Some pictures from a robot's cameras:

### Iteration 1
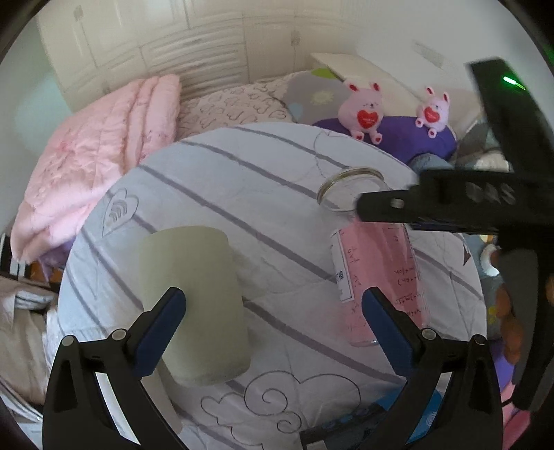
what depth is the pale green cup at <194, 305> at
Around 11.6 cm.
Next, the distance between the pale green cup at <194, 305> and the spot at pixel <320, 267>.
Around 11.6 cm.

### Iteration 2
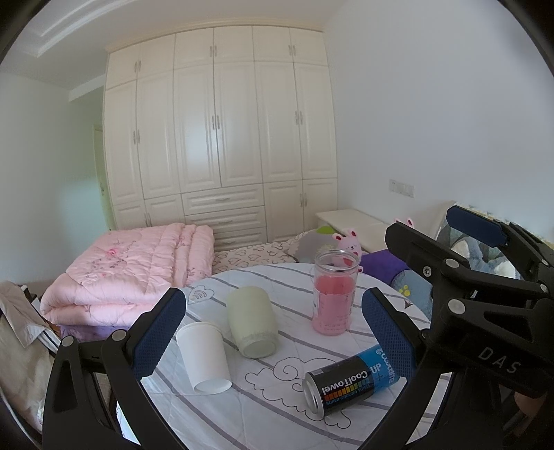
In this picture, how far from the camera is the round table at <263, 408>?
Around 19.5 cm.
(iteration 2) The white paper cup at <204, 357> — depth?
Around 23.0 cm.
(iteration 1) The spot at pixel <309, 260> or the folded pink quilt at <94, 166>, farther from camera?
The folded pink quilt at <94, 166>.
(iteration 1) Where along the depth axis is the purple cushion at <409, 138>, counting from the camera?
Around 49.5 cm.
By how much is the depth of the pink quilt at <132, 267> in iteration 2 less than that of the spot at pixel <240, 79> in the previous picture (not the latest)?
54.6 cm.
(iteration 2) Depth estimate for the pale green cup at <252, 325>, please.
Around 27.8 cm.
